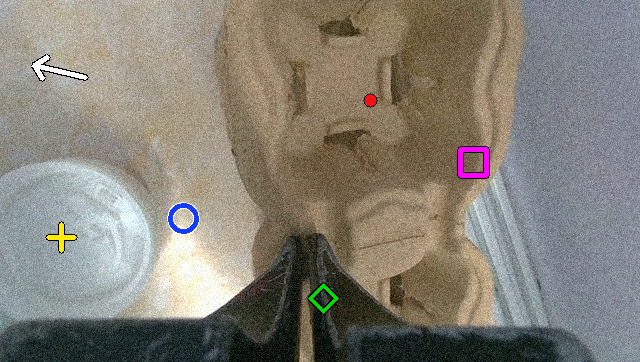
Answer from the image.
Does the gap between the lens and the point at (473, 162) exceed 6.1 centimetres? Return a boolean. true
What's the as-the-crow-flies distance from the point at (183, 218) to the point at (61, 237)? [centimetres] 7 centimetres
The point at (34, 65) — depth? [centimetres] 23 centimetres
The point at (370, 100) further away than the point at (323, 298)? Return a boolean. true
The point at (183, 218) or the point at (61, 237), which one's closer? the point at (61, 237)
